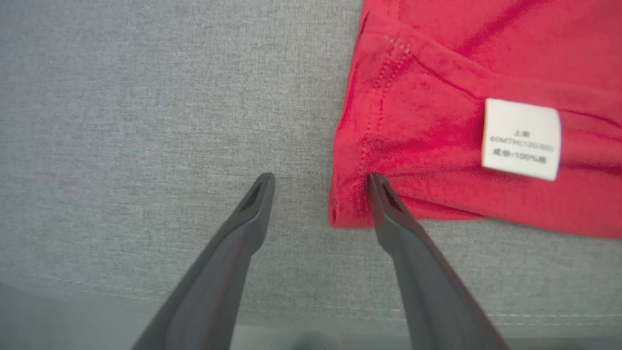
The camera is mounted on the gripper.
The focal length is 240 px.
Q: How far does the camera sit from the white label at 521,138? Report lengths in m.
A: About 0.09 metres
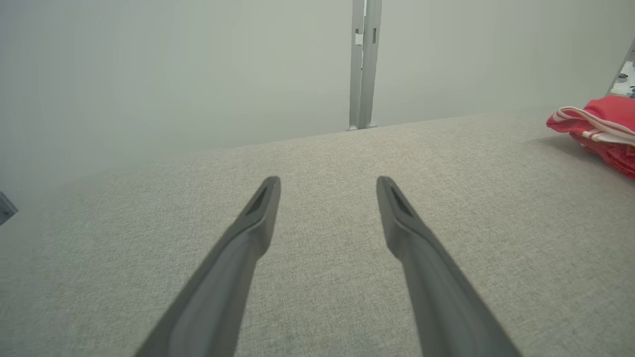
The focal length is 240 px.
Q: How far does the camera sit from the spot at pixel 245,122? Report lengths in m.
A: About 0.65 metres
